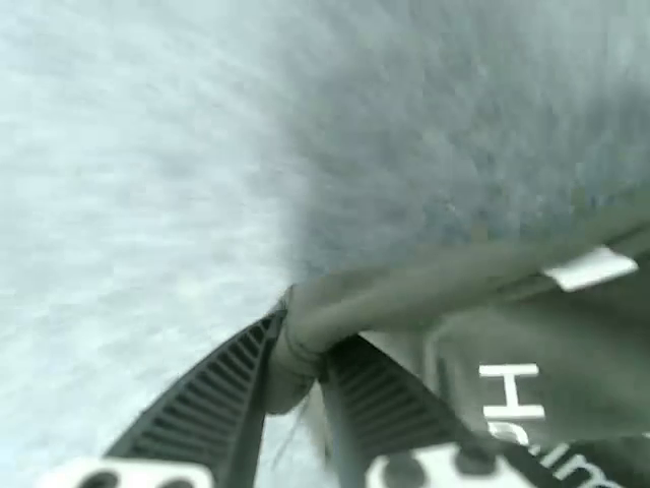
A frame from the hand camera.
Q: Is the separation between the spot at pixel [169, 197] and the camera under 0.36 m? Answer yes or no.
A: yes
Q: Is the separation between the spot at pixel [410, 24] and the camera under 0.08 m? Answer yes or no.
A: no
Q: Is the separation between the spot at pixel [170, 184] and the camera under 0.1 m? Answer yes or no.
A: no
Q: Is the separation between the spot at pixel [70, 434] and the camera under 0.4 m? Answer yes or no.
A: yes
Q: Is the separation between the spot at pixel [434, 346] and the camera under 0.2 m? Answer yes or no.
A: yes
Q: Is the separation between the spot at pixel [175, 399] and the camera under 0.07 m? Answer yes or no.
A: no
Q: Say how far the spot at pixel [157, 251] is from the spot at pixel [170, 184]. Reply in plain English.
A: Approximately 0.029 m.
